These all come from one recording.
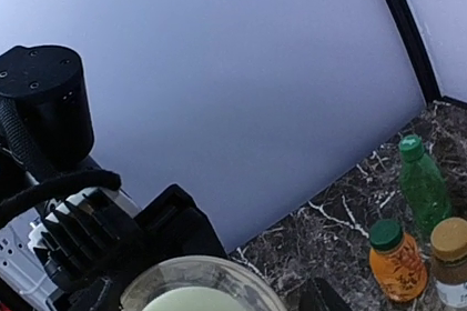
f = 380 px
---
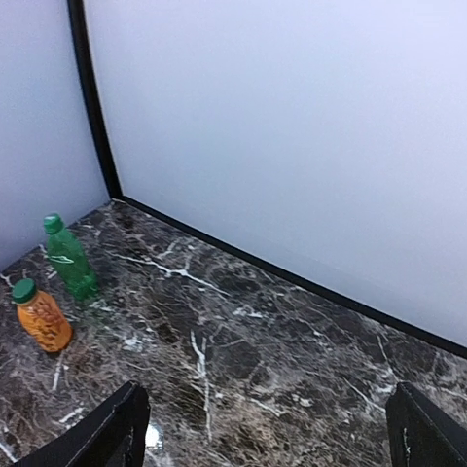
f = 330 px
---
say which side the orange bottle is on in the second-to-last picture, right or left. right
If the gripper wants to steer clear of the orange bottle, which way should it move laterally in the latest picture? right
